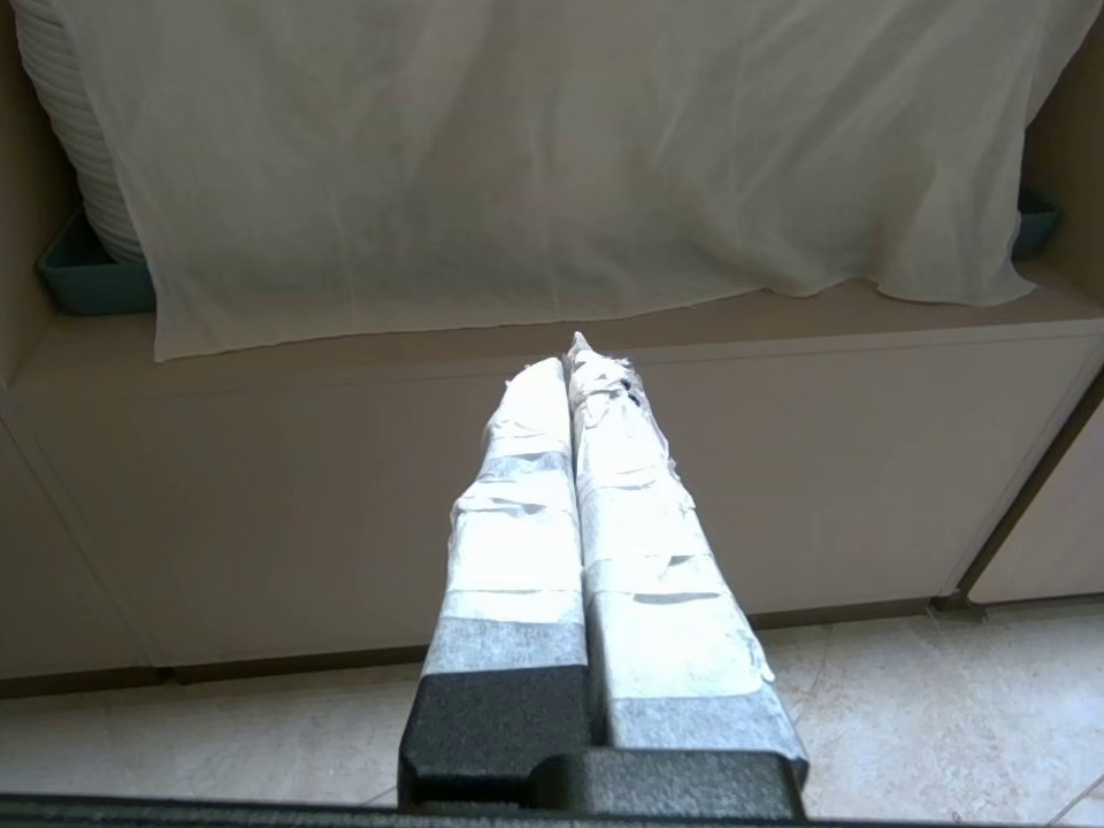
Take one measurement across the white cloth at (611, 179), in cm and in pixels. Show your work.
True size ~ 62.1 cm
Edge pixels: (120, 179), (1017, 179)
Apparent size = 1017 - 120 = 897 px
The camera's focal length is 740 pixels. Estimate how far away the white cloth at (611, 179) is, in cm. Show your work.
Distance = focal length * true size / apparent size = 740 * 62.1 / 897 = 51.2 cm
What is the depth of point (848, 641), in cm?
76.2
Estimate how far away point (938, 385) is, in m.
0.565
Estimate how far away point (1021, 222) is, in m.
0.565
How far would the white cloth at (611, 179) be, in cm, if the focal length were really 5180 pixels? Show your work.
Distance = focal length * true size / apparent size = 5180 * 62.1 / 897 = 358.6 cm
